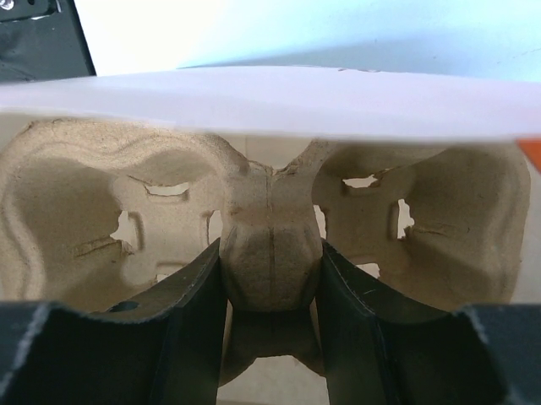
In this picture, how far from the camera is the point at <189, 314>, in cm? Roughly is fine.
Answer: 7 centimeters
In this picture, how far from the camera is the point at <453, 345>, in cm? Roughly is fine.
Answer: 4 centimeters
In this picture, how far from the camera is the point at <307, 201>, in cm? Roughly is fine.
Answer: 11 centimeters
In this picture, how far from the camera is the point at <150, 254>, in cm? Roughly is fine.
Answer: 16 centimeters
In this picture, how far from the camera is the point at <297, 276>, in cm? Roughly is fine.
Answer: 11 centimeters
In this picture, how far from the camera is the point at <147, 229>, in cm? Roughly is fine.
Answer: 16 centimeters
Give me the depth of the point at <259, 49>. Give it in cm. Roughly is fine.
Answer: 29 centimeters
